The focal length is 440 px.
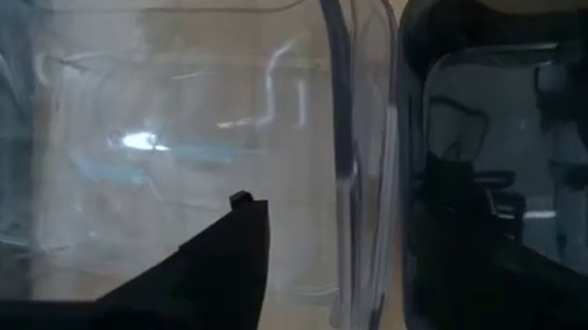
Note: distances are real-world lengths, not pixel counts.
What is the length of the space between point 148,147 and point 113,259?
8.5 centimetres

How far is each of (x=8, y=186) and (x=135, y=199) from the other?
0.109 metres

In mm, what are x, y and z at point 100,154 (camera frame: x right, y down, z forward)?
(-145, -8, 335)

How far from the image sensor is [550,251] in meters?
0.237

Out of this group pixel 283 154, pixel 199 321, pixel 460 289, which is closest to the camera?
pixel 199 321

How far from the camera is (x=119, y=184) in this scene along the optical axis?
12.95 inches

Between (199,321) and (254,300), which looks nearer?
(199,321)

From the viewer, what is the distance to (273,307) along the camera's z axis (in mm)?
290

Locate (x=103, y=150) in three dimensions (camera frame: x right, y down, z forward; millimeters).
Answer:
(-142, -11, 334)

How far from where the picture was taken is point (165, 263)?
71 mm

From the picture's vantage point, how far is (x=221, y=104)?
1.012 ft

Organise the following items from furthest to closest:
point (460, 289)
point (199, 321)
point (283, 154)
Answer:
point (283, 154) → point (460, 289) → point (199, 321)

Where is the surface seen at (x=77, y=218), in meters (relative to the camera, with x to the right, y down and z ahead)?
(-0.163, 0.040, 0.339)

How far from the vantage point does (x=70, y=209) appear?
34.1 cm

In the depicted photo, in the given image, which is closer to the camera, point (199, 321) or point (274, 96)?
point (199, 321)

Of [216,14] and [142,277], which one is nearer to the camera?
[142,277]

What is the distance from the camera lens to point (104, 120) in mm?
336

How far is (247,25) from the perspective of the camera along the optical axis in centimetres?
30.7

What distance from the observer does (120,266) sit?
325mm

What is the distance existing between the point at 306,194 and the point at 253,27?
0.398ft

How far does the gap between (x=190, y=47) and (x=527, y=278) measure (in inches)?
11.57

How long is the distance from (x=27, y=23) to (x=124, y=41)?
0.095 m

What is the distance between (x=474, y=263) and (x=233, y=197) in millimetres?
235
